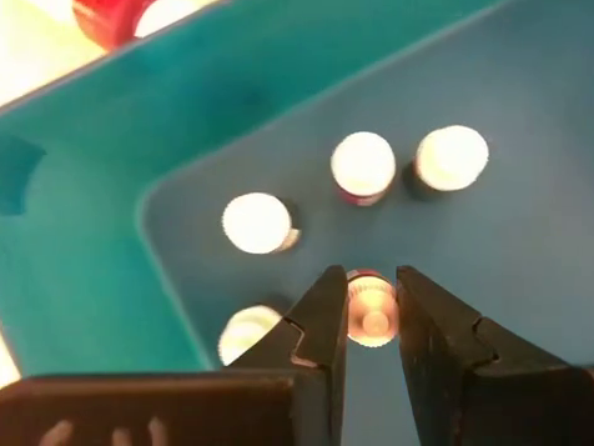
Is the small white-capped bottle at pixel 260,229 to the left or right of the white cap at pixel 451,159 in the image? Answer in JSON. -> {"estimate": "left"}
Against the small white-capped bottle, is the white cap at pixel 451,159 down or up in the picture? Answer in JSON. -> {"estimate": "up"}
With fingers that open to 0.32 inches, is the white cap at pixel 451,159 narrow enough for the gripper to close around it? Answer in JSON. -> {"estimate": false}
